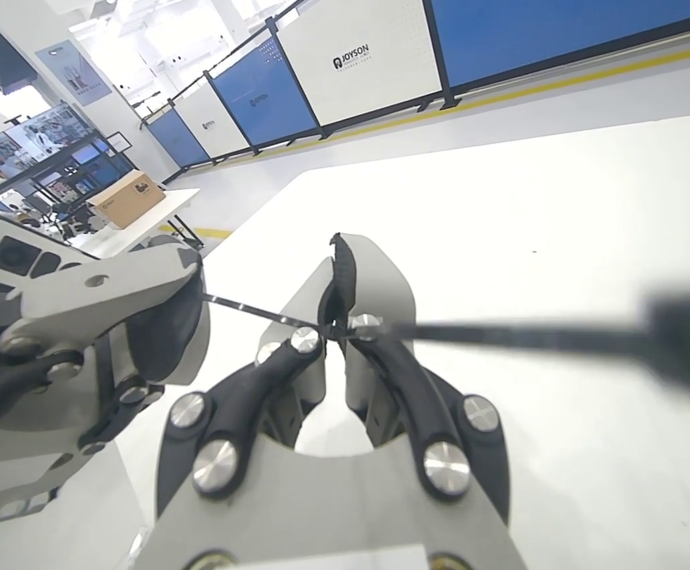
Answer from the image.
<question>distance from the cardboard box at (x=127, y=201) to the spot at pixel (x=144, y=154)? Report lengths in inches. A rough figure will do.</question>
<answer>114 in</answer>
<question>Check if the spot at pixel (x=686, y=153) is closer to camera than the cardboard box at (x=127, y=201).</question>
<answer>Yep</answer>
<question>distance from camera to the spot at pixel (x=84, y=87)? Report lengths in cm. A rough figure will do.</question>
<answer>297 cm</answer>
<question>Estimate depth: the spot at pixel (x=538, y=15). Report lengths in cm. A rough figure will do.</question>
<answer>137 cm</answer>
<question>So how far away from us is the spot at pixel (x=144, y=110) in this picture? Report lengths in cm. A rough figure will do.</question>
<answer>381 cm</answer>
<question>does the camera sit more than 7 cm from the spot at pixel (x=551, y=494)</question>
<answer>Yep</answer>
